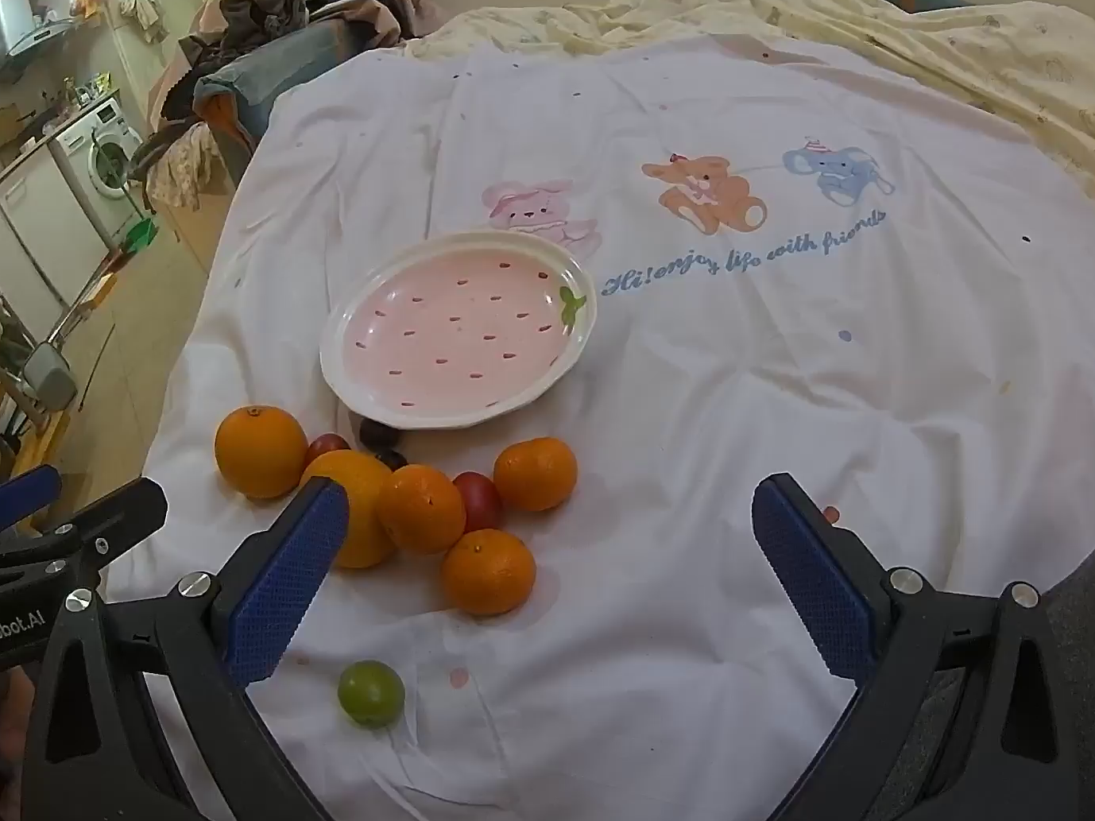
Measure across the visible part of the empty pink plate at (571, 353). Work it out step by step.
Physical size ≈ 19.7 cm
Opposite edges: (326, 381), (590, 280)
Size in the image = √((590 − 326)² + (381 − 280)²) = 283 px
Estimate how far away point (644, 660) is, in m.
0.18
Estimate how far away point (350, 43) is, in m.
0.84
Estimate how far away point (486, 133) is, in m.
0.56
